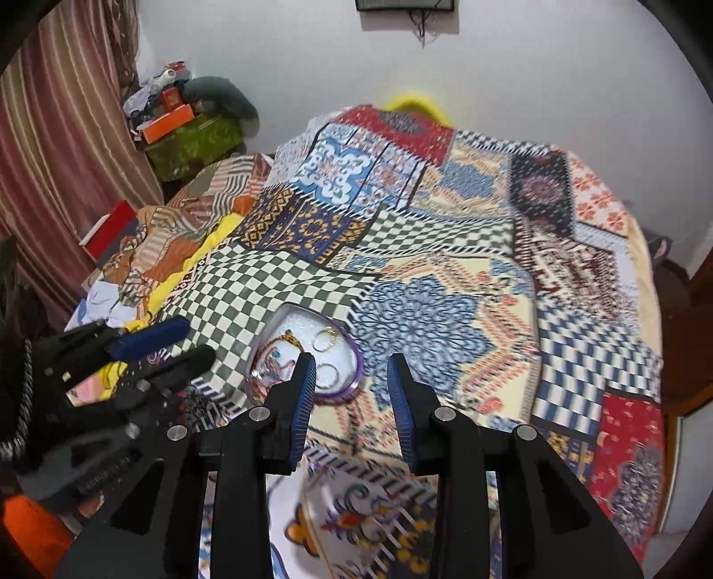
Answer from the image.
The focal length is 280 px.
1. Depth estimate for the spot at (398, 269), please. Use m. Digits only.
0.298
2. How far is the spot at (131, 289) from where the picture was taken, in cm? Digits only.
58.1
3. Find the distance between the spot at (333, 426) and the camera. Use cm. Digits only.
20.9
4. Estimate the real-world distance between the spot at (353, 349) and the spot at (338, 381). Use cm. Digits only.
3.0
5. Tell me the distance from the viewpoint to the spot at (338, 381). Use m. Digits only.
0.209
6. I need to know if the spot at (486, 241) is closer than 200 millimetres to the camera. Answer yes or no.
no
